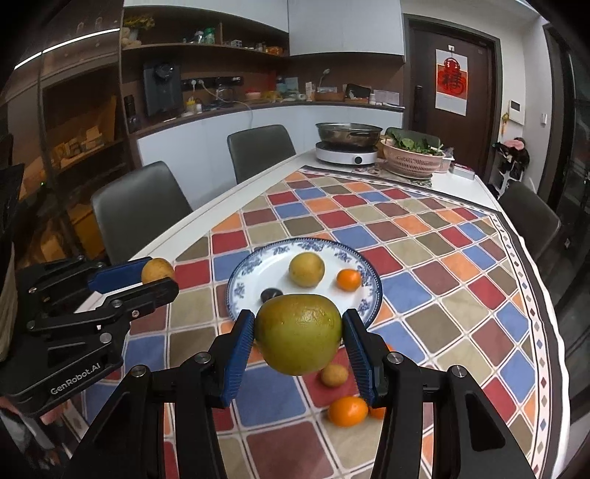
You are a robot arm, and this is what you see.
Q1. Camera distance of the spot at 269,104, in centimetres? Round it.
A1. Roughly 138 cm.

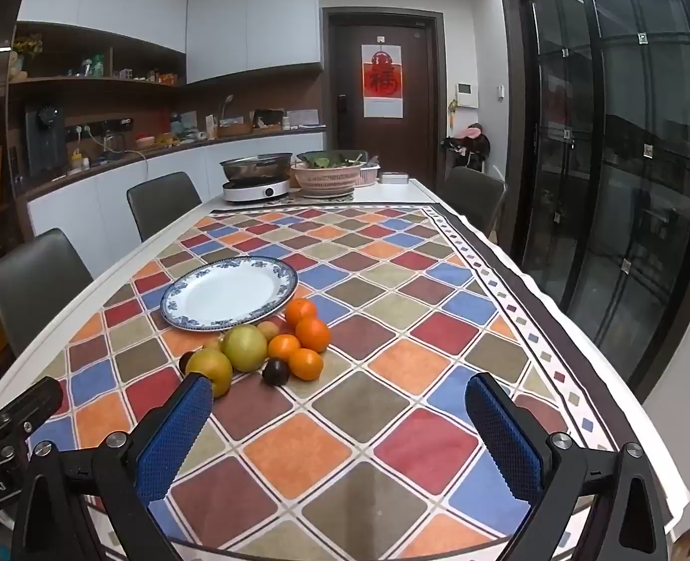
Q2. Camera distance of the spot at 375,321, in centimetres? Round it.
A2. Roughly 39 cm.

